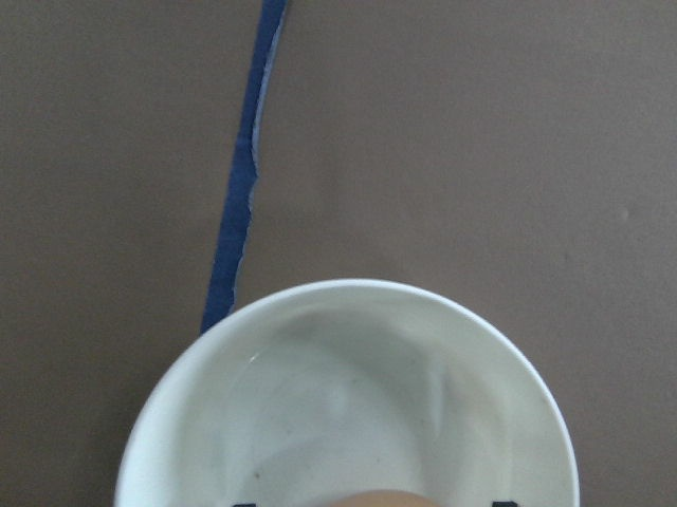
Give the depth of the spot at pixel [491, 240] relative to the camera. Use inches. Leave out the unit.
Answer:
7.1
how far the spot at pixel [491, 240] from the spot at pixel [333, 279]
Use inches. Leave out the unit.
Answer:
2.3
depth from camera for the spot at pixel [487, 436]
Use inches. Leave out the unit.
Answer:
6.5
